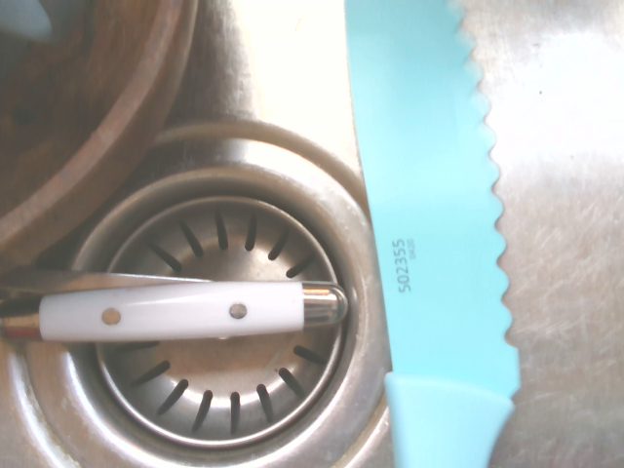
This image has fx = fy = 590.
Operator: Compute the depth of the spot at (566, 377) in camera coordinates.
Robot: Roughly 19.2 centimetres.
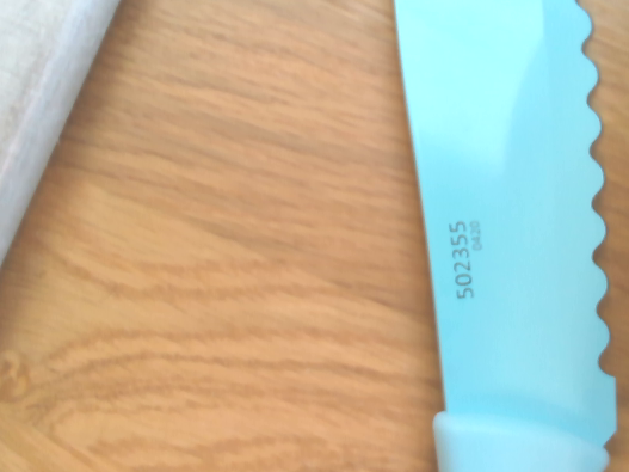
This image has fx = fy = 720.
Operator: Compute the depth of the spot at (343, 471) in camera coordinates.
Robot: Roughly 14.5 centimetres.
